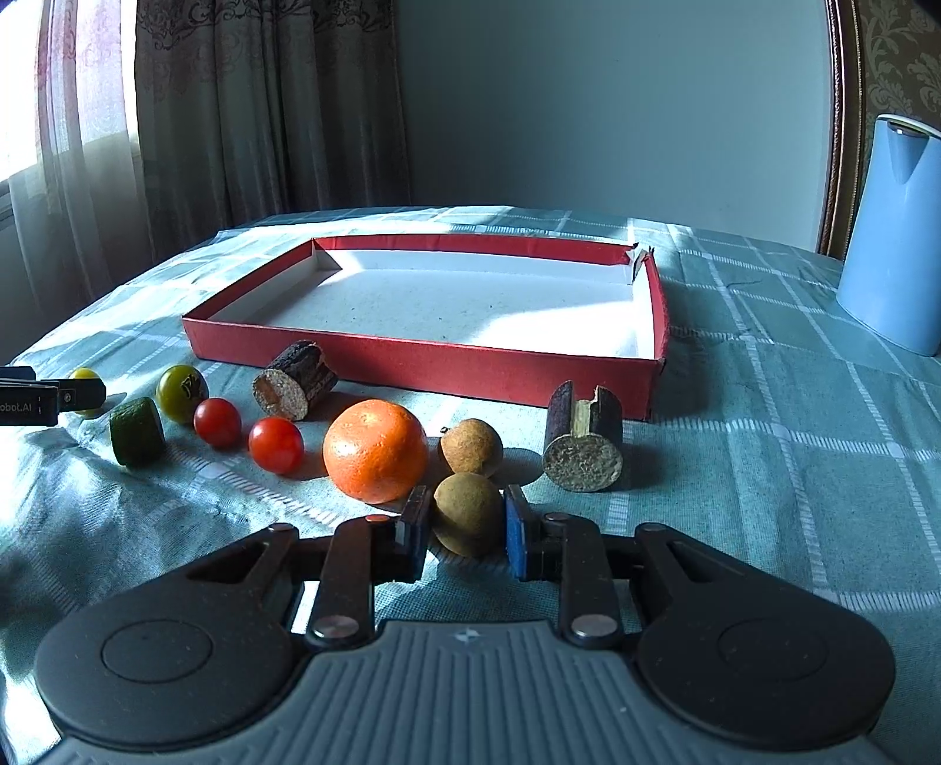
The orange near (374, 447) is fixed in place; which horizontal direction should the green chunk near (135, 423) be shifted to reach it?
right

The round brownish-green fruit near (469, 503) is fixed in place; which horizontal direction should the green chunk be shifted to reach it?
right

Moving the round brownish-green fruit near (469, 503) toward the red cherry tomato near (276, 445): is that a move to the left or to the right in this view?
left

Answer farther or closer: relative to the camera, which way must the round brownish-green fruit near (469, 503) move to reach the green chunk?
farther

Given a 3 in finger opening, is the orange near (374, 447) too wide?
No.

